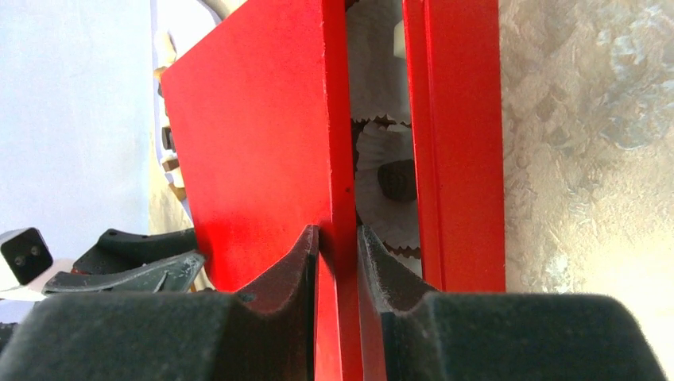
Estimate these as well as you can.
Question for the scene: gripper goes 30 millimeters ahead in its facing direction — is the lid still beyond it?
[A] Yes
[B] No
A

Question for the scene: gripper goes 80 millimeters ahead in its facing direction — is the dark chocolate still beyond it?
[A] Yes
[B] No
B

Question for the scene: gripper goes 50 millimeters ahead in its facing direction — is the box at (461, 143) still beyond it?
[A] Yes
[B] No
B

